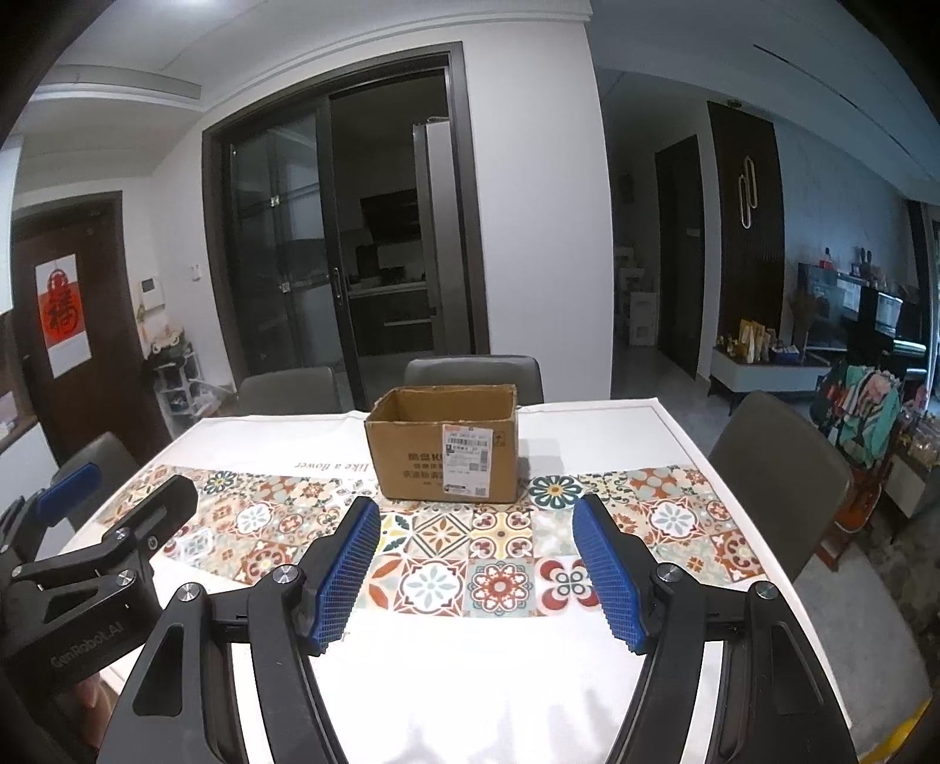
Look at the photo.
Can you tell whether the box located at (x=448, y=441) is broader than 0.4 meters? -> no
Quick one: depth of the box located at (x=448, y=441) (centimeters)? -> 52.5 centimeters
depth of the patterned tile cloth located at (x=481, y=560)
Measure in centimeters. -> 46.2 centimeters
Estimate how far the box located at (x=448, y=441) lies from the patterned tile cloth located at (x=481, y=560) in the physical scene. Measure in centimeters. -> 17.7 centimeters
